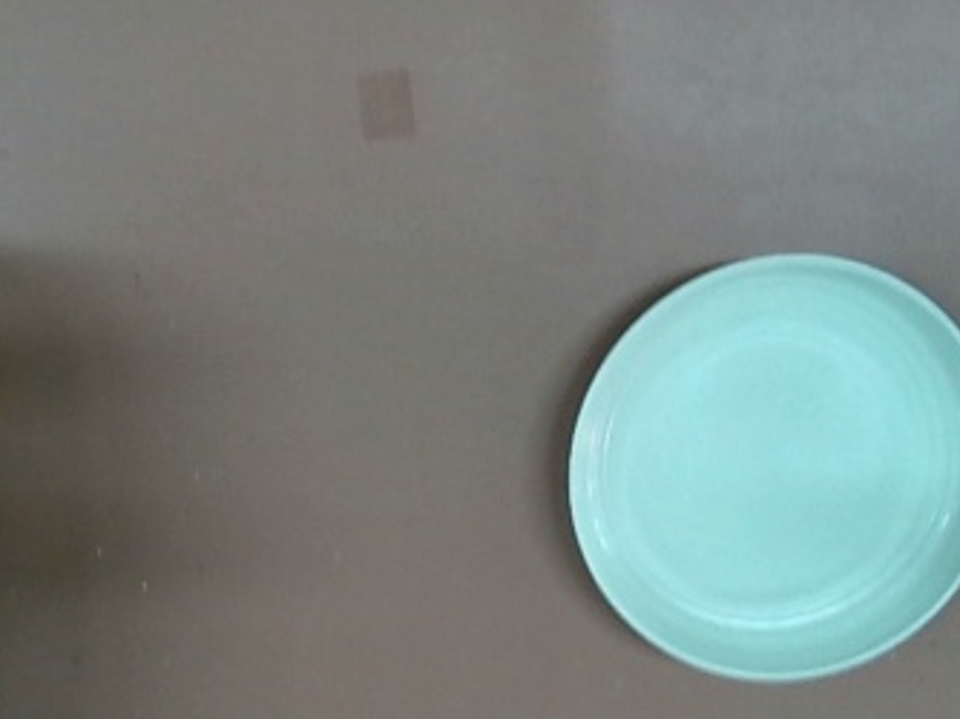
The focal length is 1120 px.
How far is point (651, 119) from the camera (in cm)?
50.6
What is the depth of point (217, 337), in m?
0.521
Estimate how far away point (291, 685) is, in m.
0.544
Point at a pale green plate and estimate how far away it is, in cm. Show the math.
Location: (788, 435)
Edges: (786, 257), (786, 677)
Apparent size = 677 - 257 = 420 px
Physical size ≈ 19.8 cm
Depth = focal length · physical size / apparent size = 1120 · 19.8 / 420 = 52.8 cm
